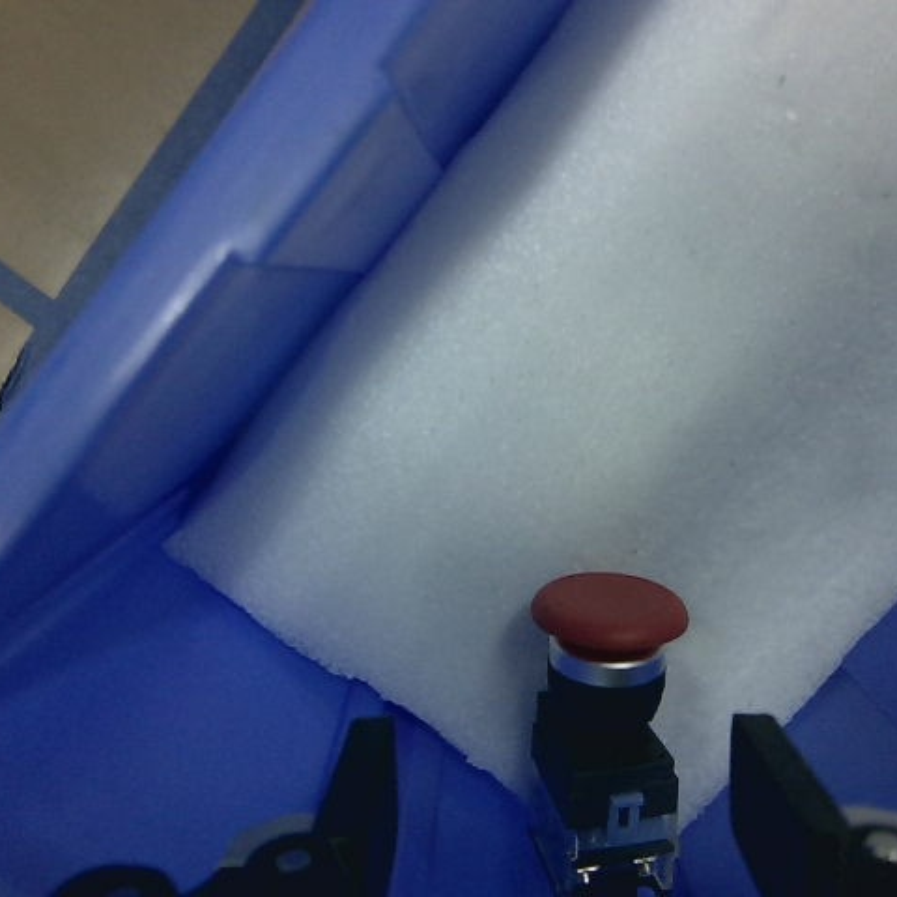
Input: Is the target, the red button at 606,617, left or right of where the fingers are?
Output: My answer: right.
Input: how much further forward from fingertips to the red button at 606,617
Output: Around 50 mm to go.
